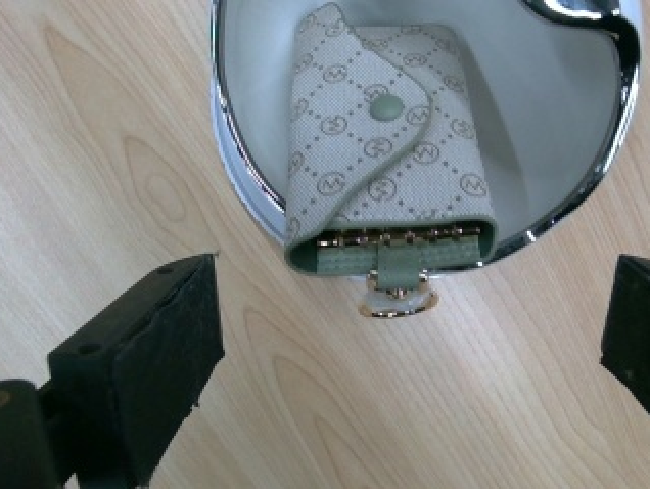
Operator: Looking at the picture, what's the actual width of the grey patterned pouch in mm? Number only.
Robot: 59
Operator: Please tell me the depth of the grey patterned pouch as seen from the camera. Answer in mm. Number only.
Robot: 127
